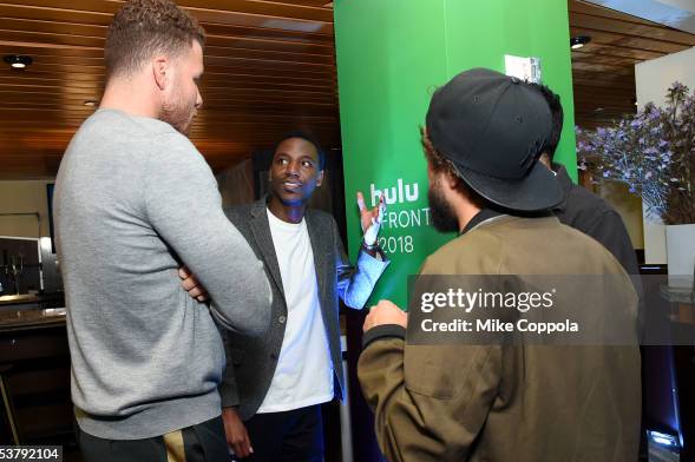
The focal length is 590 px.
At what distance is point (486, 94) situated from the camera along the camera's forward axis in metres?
1.12

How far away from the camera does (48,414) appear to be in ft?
15.6

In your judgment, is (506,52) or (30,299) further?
(30,299)

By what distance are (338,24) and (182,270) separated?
5.48 ft

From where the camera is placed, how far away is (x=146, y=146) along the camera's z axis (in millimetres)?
1197

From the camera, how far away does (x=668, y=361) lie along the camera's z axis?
113 inches

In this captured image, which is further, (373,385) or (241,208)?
(241,208)

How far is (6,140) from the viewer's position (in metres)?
6.81

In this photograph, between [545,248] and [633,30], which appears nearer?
[545,248]

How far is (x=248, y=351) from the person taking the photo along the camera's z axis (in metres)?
2.18

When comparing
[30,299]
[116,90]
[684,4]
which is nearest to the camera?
[116,90]

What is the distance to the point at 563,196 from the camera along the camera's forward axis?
1177mm

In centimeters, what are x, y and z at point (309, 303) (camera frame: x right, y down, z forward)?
(-15, 29, 232)

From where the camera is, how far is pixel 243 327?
128 cm

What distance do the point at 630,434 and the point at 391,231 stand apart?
1.23 metres

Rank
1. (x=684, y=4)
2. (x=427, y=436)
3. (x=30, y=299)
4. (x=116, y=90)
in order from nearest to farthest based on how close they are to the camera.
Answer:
1. (x=427, y=436)
2. (x=116, y=90)
3. (x=684, y=4)
4. (x=30, y=299)

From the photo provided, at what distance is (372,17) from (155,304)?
1556 millimetres

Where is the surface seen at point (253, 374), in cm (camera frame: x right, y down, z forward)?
(-35, 53, 218)

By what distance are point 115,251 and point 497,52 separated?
1.48 meters

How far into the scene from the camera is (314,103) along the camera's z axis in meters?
5.75

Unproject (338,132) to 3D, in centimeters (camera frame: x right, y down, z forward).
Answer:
(-12, -125, 747)

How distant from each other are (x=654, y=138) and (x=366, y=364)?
8.12 feet

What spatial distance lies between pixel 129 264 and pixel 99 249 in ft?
0.22
